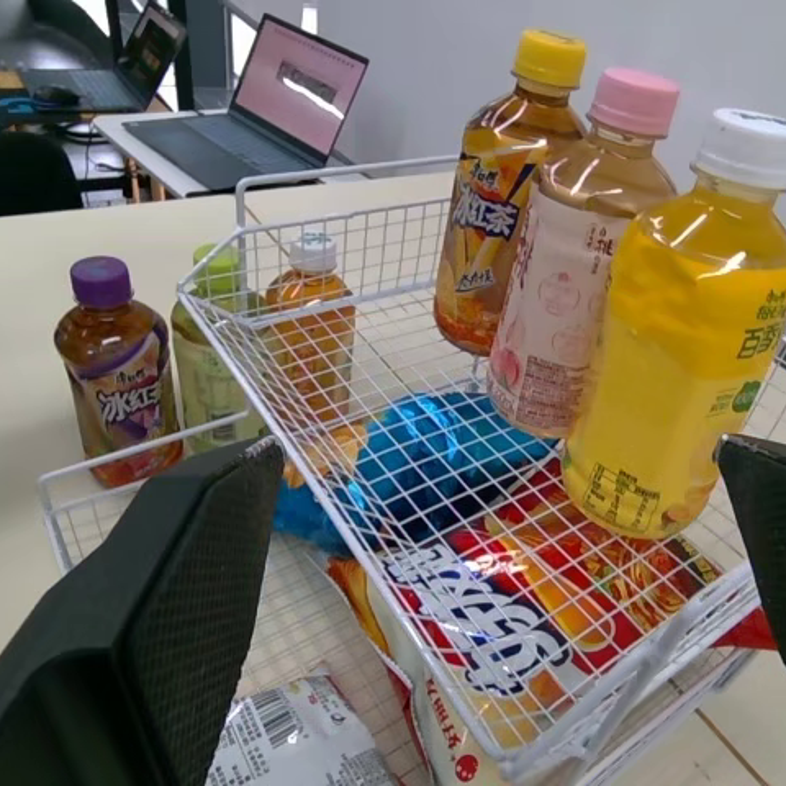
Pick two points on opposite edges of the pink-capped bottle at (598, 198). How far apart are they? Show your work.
Physical span ≈ 15.7 cm
Opposite edges: (503, 413), (654, 76)
Apparent span = √((654 − 503)² + (413 − 76)²) = 369 px
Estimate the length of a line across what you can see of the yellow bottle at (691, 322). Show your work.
Physical span ≈ 5.9 cm
Opposite edges: (609, 292), (775, 353)
Apparent span = √((775 − 609)² + (353 − 292)²) = 177 px
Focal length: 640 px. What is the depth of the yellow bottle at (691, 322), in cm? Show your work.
Depth = focal length × physical span / apparent span = 640 × 5.9 / 177 = 21.3 cm
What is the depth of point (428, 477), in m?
0.373
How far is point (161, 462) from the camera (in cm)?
42.9
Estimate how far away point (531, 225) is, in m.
0.276
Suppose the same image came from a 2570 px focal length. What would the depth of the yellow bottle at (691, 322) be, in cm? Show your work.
Depth = focal length × physical span / apparent span = 2570 × 5.9 / 177 = 85.7 cm
